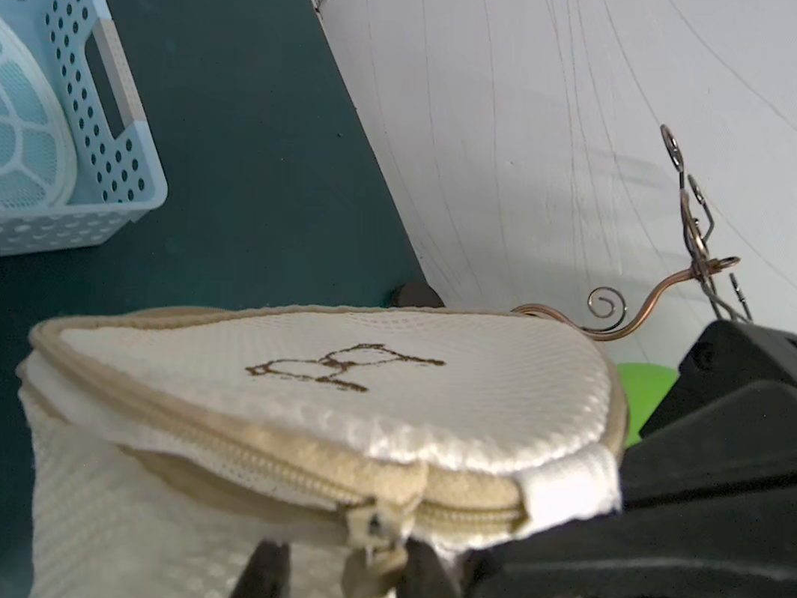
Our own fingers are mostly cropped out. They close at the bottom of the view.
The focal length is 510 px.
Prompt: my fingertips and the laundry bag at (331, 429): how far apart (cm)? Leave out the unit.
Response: 3.1

